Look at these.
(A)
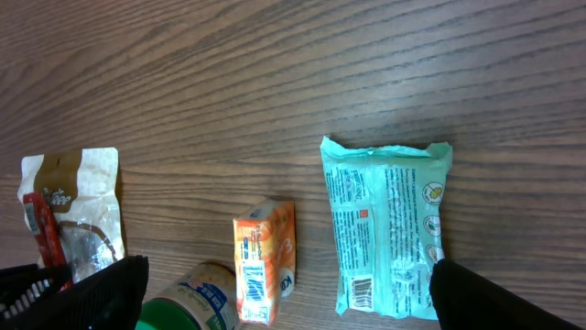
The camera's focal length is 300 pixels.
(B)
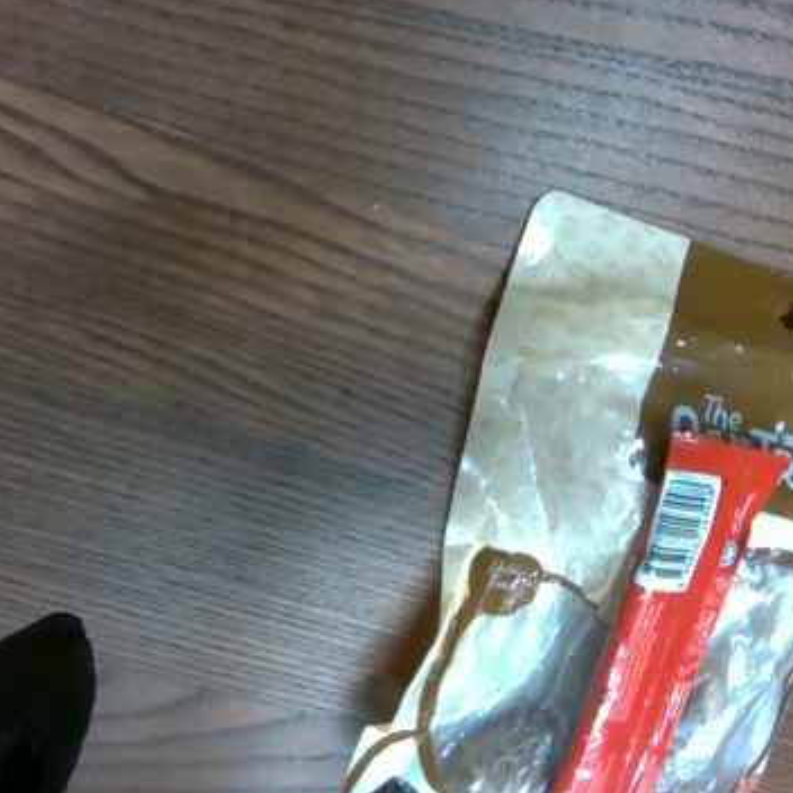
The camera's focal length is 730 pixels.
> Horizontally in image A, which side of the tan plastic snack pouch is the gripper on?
right
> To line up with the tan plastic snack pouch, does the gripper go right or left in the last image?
right
